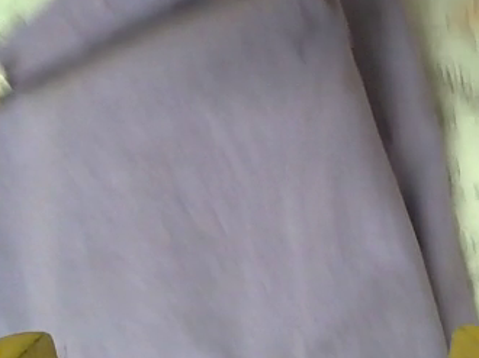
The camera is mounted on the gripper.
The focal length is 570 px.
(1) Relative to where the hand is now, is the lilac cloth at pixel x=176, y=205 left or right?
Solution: Hmm, left.
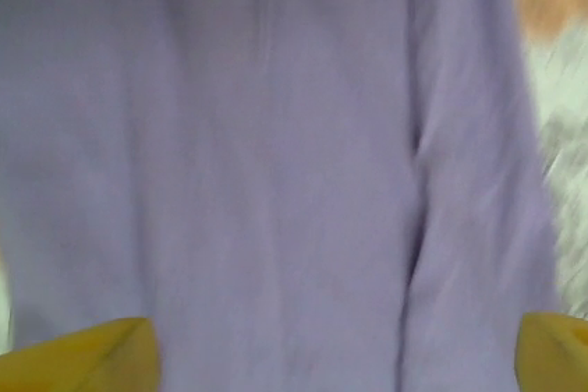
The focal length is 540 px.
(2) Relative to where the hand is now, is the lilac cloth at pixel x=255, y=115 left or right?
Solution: Hmm, left.
